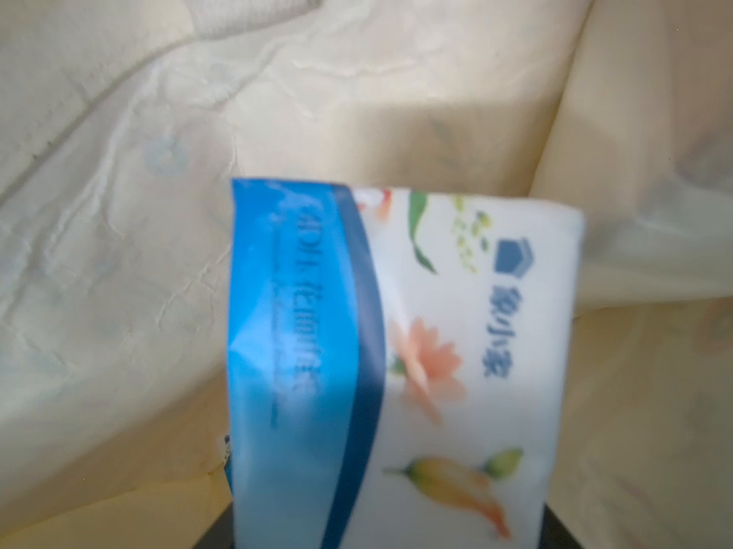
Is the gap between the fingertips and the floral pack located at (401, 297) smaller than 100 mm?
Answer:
yes
